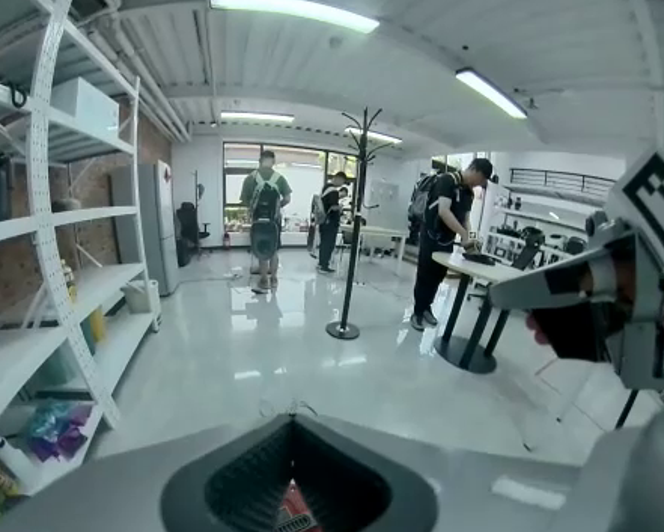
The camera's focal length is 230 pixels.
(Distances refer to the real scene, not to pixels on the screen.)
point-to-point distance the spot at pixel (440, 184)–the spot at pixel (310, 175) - 14 feet
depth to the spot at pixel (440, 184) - 6 feet
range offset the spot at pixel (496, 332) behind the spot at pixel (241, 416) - 3 feet
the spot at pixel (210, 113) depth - 13 feet
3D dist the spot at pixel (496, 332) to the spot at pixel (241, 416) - 7 feet
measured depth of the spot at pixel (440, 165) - 21 feet
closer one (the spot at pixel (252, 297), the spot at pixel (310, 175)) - The spot at pixel (252, 297)
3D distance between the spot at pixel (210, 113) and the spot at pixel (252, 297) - 13 feet
